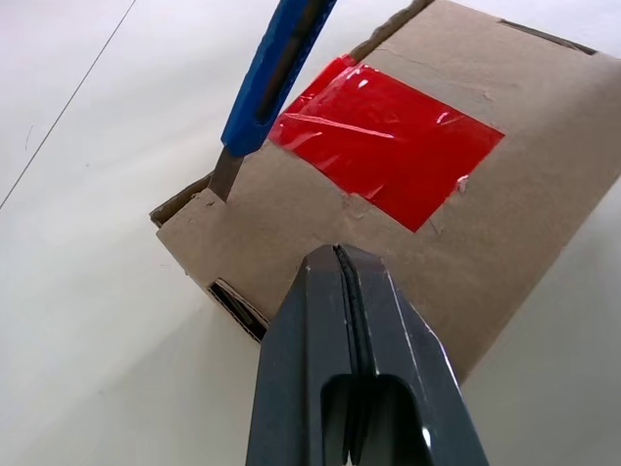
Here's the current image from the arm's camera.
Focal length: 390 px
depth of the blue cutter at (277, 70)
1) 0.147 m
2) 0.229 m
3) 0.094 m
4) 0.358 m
3)
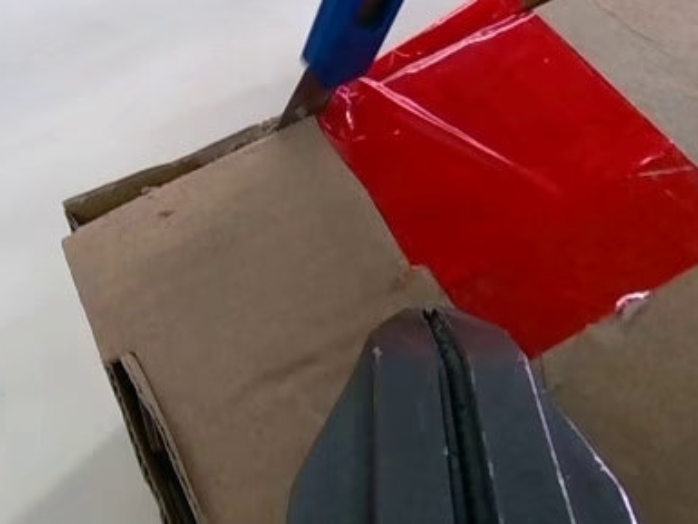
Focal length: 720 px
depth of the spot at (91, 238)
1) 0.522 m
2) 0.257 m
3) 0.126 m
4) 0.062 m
3)
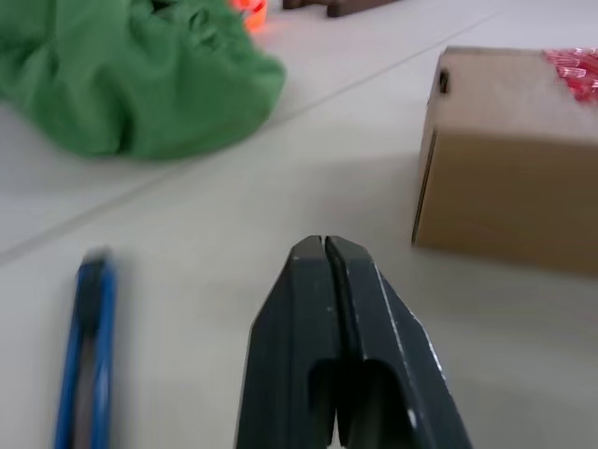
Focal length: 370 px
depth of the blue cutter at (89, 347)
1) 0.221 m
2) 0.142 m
2)
